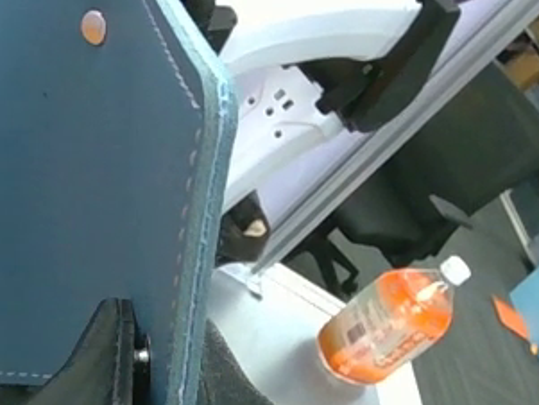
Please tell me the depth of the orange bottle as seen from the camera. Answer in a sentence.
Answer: From the look of it, the orange bottle is 90.6 centimeters from the camera.
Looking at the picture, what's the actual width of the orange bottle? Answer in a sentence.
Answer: The real-world width of the orange bottle is close to 9.6 centimeters.
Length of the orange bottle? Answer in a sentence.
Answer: Tip to tip, the orange bottle measures about 20.9 centimeters.
